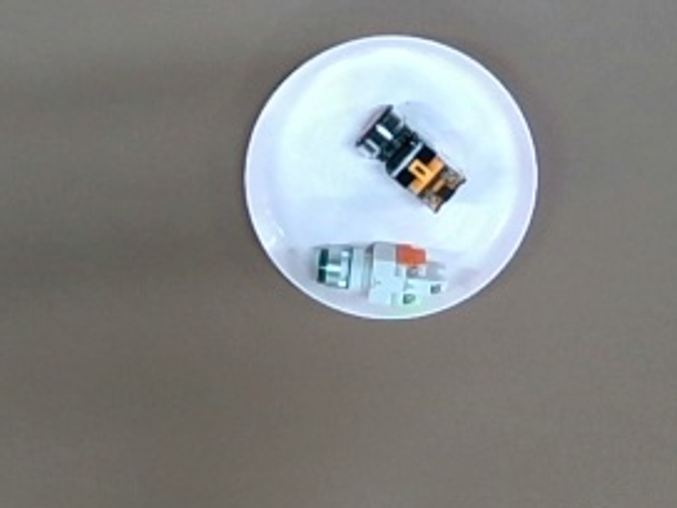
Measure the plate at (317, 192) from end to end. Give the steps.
Real span: about 18.5 cm
Endpoints: (245, 176), (536, 176)
Apparent span = 536 - 245 = 291 px
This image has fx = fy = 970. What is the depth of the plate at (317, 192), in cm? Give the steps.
Distance from the camera = focal length * real span / apparent span = 970 * 18.5 / 291 = 61.7 cm
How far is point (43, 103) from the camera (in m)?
0.62
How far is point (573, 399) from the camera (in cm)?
66.0
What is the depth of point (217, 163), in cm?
62.9
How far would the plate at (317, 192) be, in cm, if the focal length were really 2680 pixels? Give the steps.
Distance from the camera = focal length * real span / apparent span = 2680 * 18.5 / 291 = 170.4 cm
